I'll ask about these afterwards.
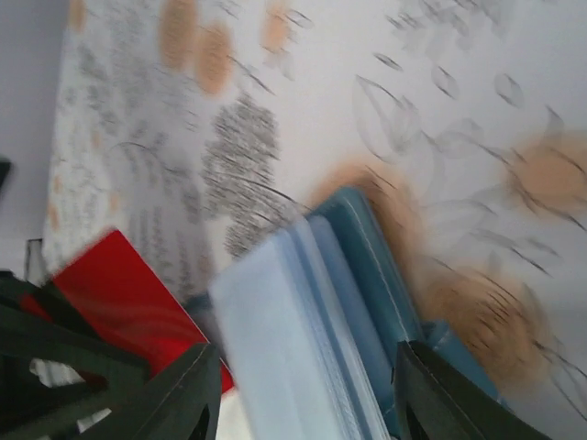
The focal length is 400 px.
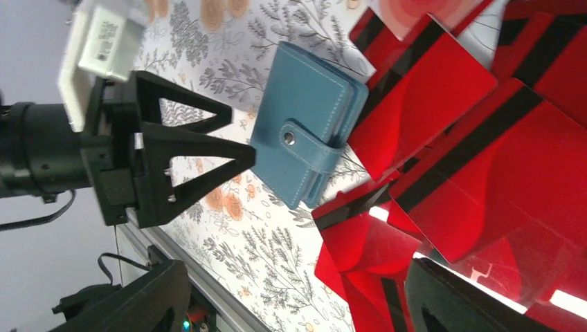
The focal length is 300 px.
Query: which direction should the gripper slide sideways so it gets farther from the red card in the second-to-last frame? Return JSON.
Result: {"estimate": "right"}
